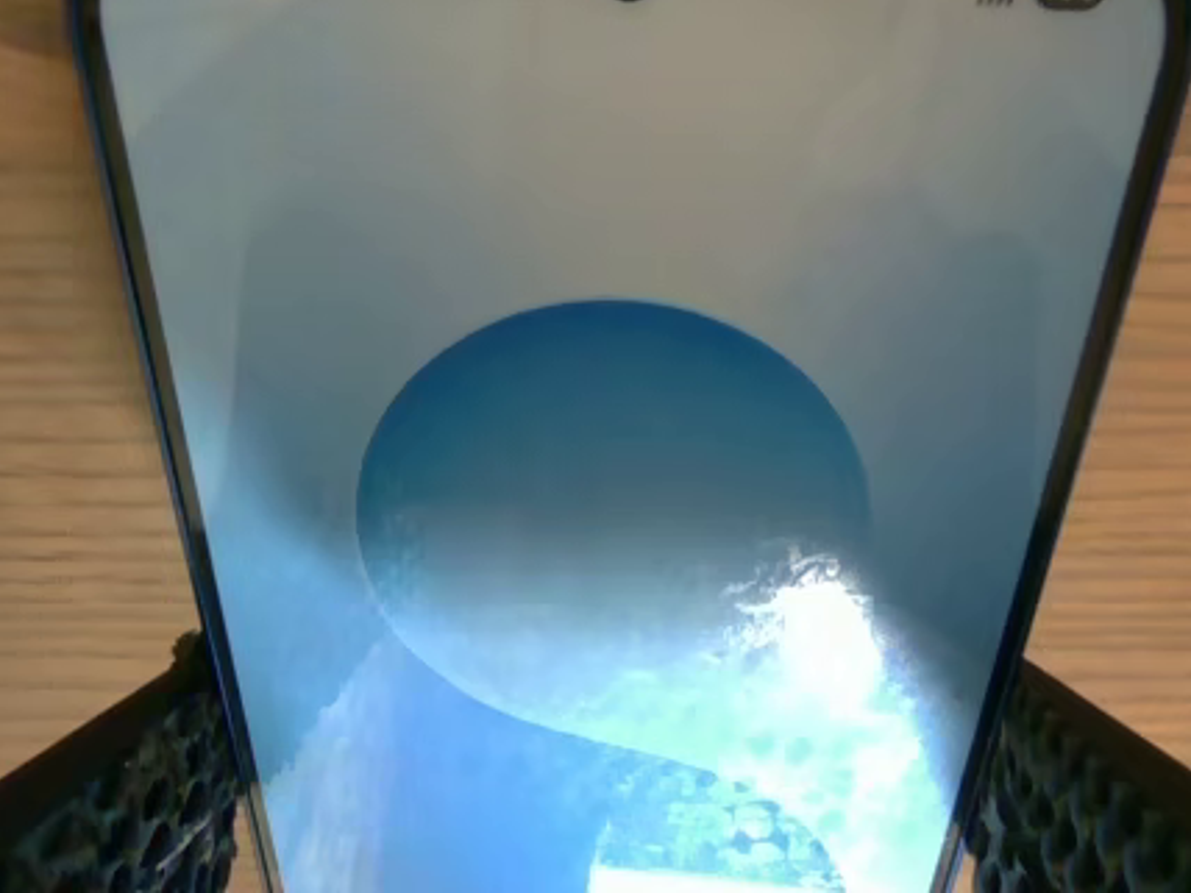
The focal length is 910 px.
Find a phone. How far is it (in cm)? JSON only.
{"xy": [635, 187], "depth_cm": 6.5}
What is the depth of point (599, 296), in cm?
6.8
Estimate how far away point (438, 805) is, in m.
0.090
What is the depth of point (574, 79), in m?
0.061
